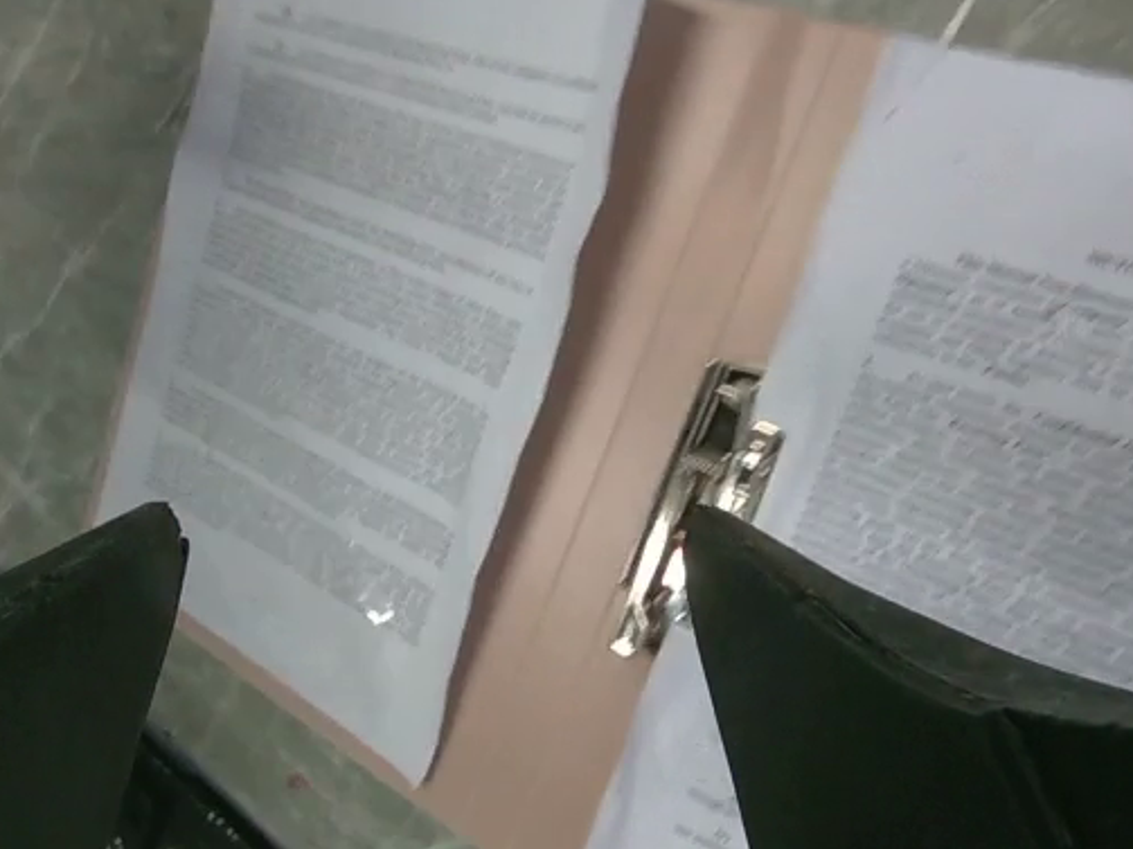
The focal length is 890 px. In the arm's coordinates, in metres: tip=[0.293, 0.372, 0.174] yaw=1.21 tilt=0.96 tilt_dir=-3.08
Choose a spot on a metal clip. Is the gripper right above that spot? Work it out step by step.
Metal clip: pixel (726, 453)
Going straight down, the gripper lands at: (699, 463)
Gap right in the picture ~ 0.008 m
Gap up in the picture ~ 0.003 m
Picture right, in the arm's axes = (cos(yaw), sin(yaw)) = (cos(1.21), sin(1.21)) = (0.353, 0.936)
Picture up, in the arm's axes = (-sin(yaw), cos(yaw)) = (-0.936, 0.353)
Move = gap right * picture right + gap up * picture up = 0.008 * (0.353, 0.936) + 0.003 * (-0.936, 0.353) = (0.000, 0.009) m
New position = tip + move = (0.293, 0.372) + (0.000, 0.009) = (0.293, 0.381) m
Distance to move = sqrt(0.000**2 + 0.009**2) = 0.009 m
Lined up (within 0.02 m)? 0.009 < 0.02, so yes
